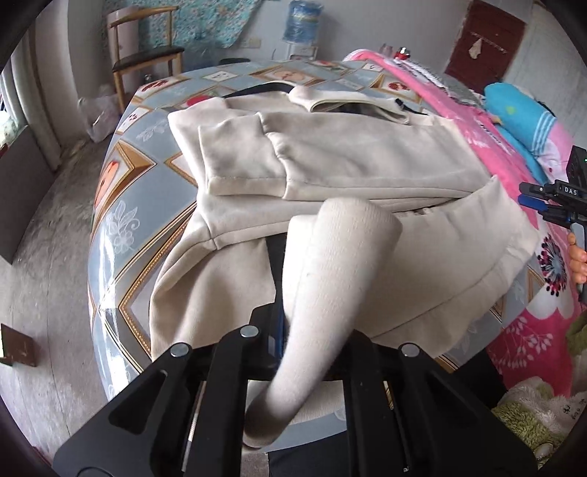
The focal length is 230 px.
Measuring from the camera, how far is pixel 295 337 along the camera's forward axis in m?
0.062

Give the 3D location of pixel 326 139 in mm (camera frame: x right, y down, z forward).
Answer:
(37, -110, 248)

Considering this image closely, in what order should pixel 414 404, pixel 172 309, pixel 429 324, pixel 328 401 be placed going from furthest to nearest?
1. pixel 429 324
2. pixel 172 309
3. pixel 328 401
4. pixel 414 404

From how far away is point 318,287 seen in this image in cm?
6.2

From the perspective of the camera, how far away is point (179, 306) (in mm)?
122

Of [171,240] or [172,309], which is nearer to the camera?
[172,309]

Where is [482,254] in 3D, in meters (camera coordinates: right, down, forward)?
(0.206, 0.023, 0.183)

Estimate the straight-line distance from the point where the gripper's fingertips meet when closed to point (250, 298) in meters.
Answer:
0.029

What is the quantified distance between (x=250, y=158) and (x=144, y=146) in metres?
0.150

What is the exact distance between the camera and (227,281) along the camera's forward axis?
5.47 inches

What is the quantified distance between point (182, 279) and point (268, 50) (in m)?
2.028

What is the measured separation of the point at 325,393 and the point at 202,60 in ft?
6.026

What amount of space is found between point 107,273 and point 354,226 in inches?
7.35

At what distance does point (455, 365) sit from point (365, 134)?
28.7 cm

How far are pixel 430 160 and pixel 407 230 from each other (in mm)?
168

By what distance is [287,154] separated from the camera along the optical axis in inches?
7.71

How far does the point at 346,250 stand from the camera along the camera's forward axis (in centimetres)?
6.2

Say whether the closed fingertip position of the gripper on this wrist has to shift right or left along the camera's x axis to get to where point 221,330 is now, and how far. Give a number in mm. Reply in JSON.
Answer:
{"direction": "left", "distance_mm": 44}

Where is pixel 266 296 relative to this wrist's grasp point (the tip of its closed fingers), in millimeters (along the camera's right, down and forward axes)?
(-18, 5, 8)

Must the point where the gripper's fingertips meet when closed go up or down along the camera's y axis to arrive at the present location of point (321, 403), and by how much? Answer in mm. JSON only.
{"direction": "down", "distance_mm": 56}

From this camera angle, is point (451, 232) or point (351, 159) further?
point (351, 159)

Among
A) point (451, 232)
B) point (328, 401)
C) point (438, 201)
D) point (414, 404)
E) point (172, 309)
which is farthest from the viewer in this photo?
point (438, 201)

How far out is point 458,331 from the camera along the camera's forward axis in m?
0.144

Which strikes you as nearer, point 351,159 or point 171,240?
point 171,240

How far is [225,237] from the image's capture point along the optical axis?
0.154 m

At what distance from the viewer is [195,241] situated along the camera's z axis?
0.144 metres

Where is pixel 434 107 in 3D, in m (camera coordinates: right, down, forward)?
(0.377, -0.340, 0.450)
